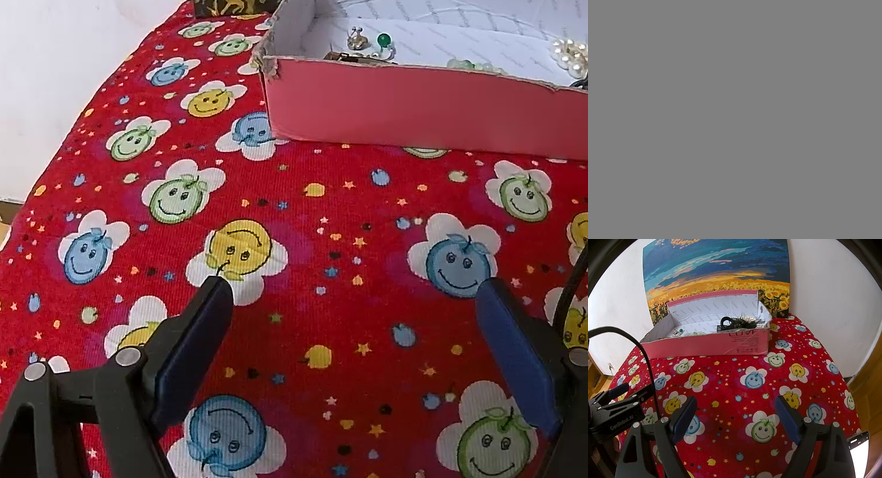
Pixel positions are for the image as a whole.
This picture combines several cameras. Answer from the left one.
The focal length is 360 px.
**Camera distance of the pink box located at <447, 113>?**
I'd estimate 14.7 cm.

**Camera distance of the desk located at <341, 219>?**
I'd estimate 15.3 cm.

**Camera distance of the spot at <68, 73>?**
I'd estimate 43.9 cm.

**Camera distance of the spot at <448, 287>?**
I'd estimate 13.0 cm.

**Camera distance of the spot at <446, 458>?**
I'd estimate 9.6 cm.

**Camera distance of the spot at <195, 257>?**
I'd estimate 14.9 cm.

